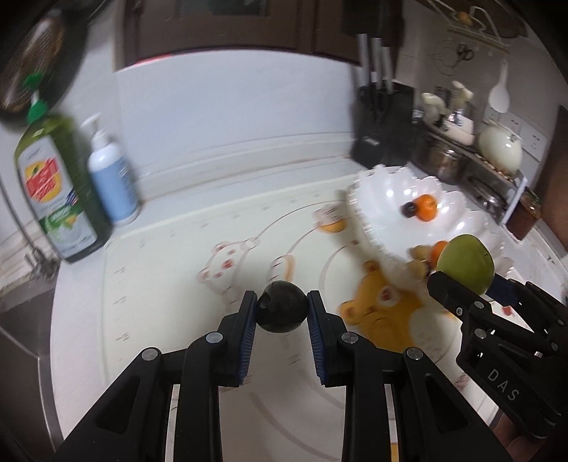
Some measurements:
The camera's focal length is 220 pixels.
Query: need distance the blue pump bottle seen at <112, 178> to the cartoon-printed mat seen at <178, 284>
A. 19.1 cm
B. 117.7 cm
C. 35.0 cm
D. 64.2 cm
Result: A. 19.1 cm
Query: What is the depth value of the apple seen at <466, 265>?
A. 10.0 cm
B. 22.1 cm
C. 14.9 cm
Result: A. 10.0 cm
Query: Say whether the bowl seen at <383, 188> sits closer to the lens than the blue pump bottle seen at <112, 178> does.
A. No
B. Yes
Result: A. No
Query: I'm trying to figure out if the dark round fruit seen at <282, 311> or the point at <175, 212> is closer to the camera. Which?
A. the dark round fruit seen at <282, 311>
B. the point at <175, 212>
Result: A. the dark round fruit seen at <282, 311>
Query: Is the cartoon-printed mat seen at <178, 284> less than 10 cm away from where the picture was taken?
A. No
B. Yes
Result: A. No
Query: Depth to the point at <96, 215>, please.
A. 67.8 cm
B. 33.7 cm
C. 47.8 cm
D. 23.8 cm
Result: D. 23.8 cm
